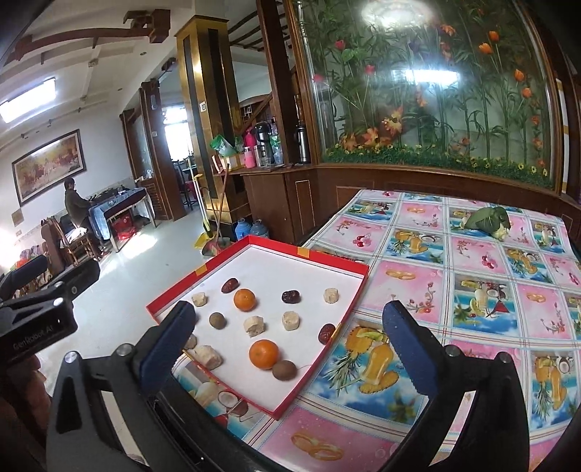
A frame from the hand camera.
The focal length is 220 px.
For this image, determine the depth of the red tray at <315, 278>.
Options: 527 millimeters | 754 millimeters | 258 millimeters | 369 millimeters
369 millimeters
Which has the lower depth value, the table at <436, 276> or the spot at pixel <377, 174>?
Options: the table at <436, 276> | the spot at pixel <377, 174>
the table at <436, 276>
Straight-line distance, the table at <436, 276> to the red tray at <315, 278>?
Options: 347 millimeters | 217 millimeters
217 millimeters
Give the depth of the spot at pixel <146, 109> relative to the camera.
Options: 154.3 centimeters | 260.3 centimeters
260.3 centimeters
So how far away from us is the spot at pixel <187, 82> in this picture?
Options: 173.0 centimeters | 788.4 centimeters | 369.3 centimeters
173.0 centimeters
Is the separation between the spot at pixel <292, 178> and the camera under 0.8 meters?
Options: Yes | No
No
